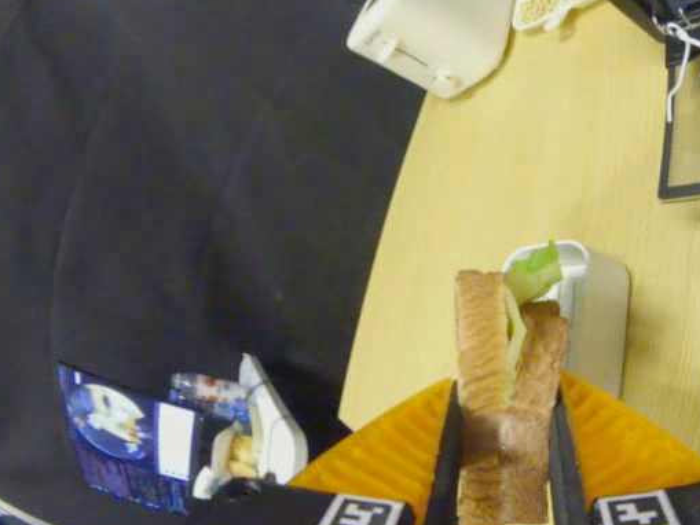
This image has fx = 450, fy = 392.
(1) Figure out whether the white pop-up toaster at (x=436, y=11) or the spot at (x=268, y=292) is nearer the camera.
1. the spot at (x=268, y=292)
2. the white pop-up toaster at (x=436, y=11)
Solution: 2
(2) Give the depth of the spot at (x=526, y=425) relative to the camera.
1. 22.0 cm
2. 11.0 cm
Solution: 2
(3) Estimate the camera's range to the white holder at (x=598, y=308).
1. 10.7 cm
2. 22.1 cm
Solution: 2
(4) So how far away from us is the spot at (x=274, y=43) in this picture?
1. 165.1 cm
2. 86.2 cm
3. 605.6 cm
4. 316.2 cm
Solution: 2
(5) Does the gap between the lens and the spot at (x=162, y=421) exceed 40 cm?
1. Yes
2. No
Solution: 1
